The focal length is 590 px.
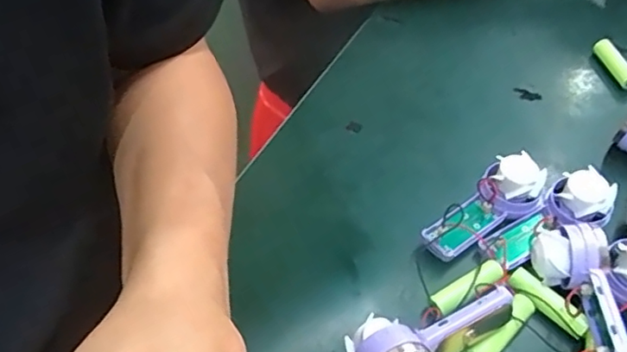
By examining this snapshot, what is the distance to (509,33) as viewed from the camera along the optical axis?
562 mm

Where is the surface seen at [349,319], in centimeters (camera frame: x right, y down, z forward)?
(2.1, 8.5, 35.1)

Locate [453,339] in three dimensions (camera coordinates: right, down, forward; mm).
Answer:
(77, 90, 326)

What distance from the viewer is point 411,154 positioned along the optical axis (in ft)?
1.445

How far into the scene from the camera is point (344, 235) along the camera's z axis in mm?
389

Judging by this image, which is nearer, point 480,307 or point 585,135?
point 480,307

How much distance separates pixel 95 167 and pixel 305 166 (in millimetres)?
158

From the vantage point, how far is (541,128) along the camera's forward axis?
464 mm

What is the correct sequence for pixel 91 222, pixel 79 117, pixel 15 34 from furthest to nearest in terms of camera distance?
pixel 91 222, pixel 79 117, pixel 15 34

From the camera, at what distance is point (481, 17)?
0.585 metres

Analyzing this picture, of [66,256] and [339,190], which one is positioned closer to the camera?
[66,256]

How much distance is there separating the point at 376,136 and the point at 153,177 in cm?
22.0

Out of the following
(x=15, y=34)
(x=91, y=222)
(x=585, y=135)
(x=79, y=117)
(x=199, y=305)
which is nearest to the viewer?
(x=199, y=305)

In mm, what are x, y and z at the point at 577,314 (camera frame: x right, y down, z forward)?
(154, 81, 345)

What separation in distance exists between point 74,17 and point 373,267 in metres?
0.222

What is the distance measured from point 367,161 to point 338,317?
12.8 cm

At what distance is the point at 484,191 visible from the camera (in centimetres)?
39.4

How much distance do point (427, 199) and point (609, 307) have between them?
0.418ft

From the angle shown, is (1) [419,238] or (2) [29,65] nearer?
(2) [29,65]

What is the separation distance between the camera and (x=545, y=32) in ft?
1.869

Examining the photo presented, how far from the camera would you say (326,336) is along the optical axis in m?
0.346

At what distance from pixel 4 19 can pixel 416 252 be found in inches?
10.26

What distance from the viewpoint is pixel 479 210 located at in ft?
1.295
